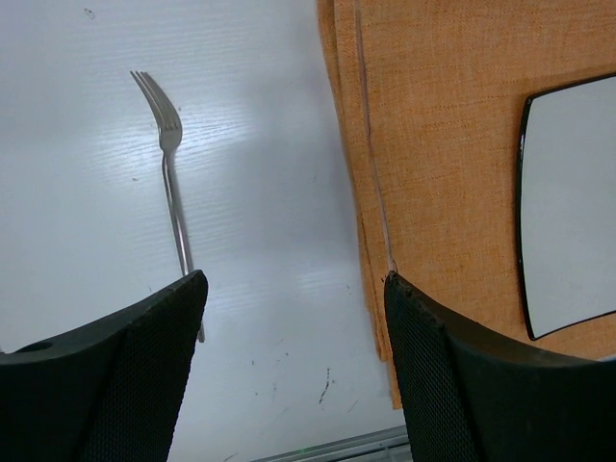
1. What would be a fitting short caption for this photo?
Fork beside an orange cloth
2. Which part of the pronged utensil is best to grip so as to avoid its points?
The handle
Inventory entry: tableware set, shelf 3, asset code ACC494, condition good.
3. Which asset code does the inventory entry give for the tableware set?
The asset code for the tableware set is ACC494.
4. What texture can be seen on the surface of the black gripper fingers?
Fine parallel ridges
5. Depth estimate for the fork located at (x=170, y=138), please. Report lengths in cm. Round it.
Relative to the camera, the fork located at (x=170, y=138) sits at a depth of 28 cm.
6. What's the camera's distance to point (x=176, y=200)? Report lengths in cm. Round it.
The range from the camera to point (x=176, y=200) is 30 cm.
